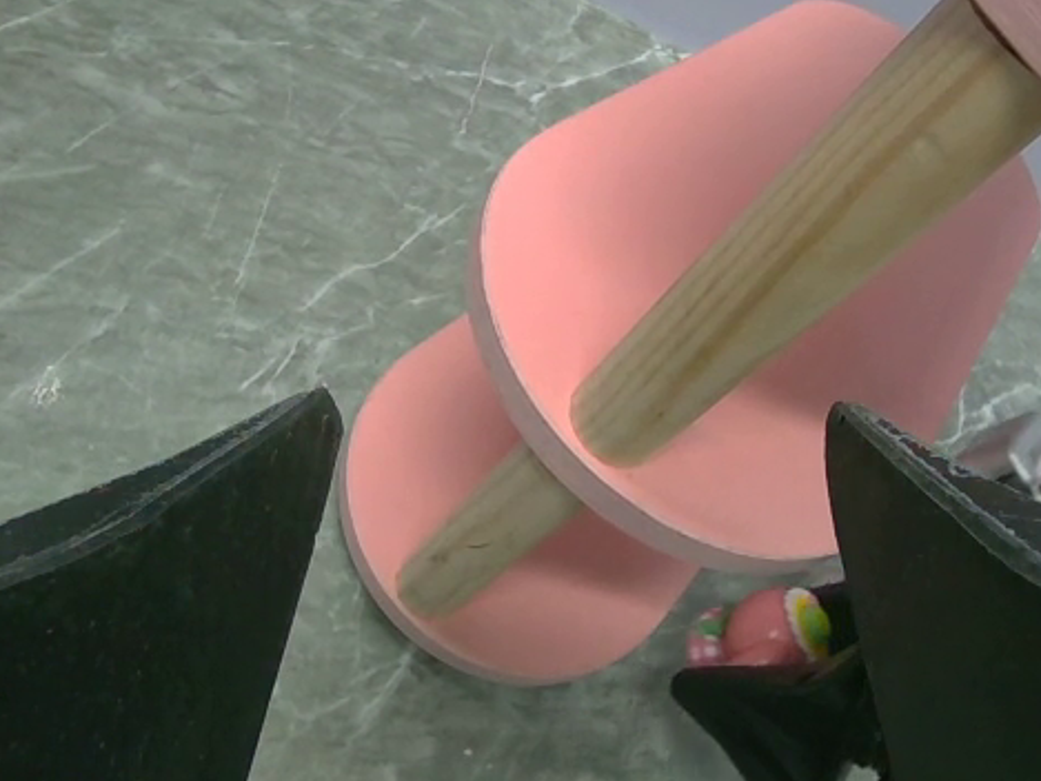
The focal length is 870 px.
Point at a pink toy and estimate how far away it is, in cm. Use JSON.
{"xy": [780, 626], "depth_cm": 35.3}
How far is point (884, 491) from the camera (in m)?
0.11
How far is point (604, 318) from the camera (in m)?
0.27
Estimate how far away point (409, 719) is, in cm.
36.5
